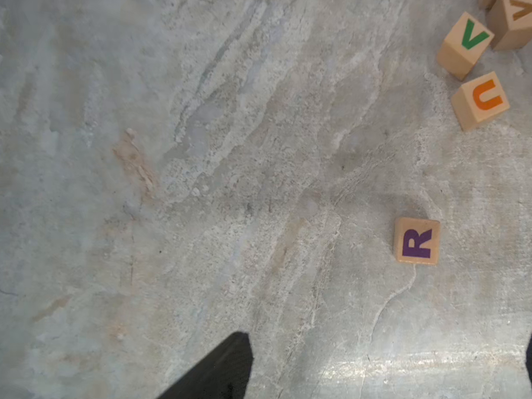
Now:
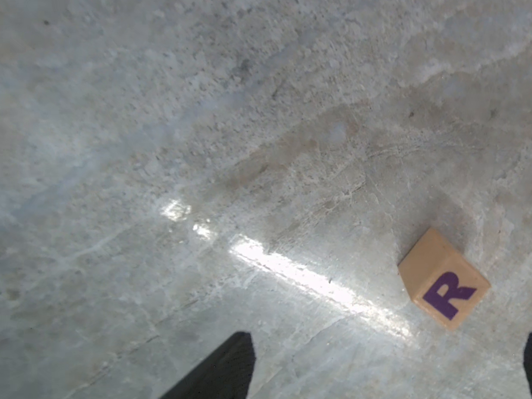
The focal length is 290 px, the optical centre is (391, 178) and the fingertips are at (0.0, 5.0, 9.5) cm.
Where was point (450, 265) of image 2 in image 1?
[406, 226]
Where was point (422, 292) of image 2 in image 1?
[401, 252]
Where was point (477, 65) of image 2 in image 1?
[360, 118]
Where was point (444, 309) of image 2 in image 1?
[421, 253]
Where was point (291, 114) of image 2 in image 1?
[283, 213]
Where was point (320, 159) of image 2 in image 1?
[310, 225]
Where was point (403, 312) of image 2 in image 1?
[417, 281]
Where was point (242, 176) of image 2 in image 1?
[277, 262]
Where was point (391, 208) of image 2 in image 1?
[366, 223]
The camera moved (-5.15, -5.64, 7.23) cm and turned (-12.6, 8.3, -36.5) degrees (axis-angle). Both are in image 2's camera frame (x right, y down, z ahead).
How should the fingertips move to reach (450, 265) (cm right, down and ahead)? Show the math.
Same point in image 1: (406, 226)
Lens distortion: small
Corrected for the turn = (406, 226) rotated by (12.6, -8.3, 36.5) degrees = (355, 152)
Disparity in y = 152 - 265 = -113 px
Pixels from centre = 152 - 178 = -26 px
Depth = (focal length * move down - pixels from centre * move ahead) / disparity = (290 * (-5.64) - (-26) * 7.23) / (-113) = (-1635.6 - (-187.98)) / (-113) = -1447.62 / (-113) = 12.8 cm
Right of the camera ≈ 2.6 cm
Down from the camera ≈ 3.6 cm
From the fingertips = (right, down, depth) - fingertips = (2.6, 3.6, 12.8) - (0.0, 5.0, 9.5) = (2.6, -1.4, 3.3) cm
Is that point where the fingertips would close? no
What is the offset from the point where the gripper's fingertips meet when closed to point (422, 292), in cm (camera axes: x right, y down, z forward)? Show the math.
Same point in image 1: (401, 252)
Lens distortion: small
Corrected for the turn = (401, 252) rotated by (12.6, -8.3, 36.5) degrees = (336, 170)
Disparity in y = 170 - 292 = -122 px
Pixels from centre = 170 - 178 = -8 px
Depth = (focal length * move down - pixels from centre * move ahead) / disparity = (290 * (-5.64) - (-8) * 7.23) / (-122) = (-1635.6 - (-57.84)) / (-122) = -1577.76 / (-122) = 12.9 cm
Right of the camera ≈ 1.4 cm
Down from the camera ≈ 4.8 cm
From the fingertips = (right, down, depth) - fingertips = (1.4, 4.8, 12.9) - (0.0, 5.0, 9.5) = (1.4, -0.2, 3.4) cm
Is that point where the fingertips would close? no
